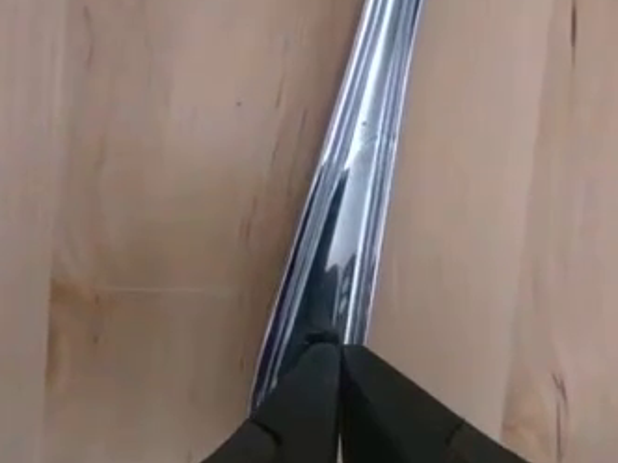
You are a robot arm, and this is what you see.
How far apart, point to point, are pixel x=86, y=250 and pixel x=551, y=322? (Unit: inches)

3.7

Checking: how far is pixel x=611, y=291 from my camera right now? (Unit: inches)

5.1

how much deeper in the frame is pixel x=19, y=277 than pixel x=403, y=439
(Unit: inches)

1.4

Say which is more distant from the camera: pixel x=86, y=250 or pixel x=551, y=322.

pixel x=551, y=322

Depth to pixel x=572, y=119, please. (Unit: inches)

5.0

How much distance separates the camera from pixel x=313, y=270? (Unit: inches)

4.3

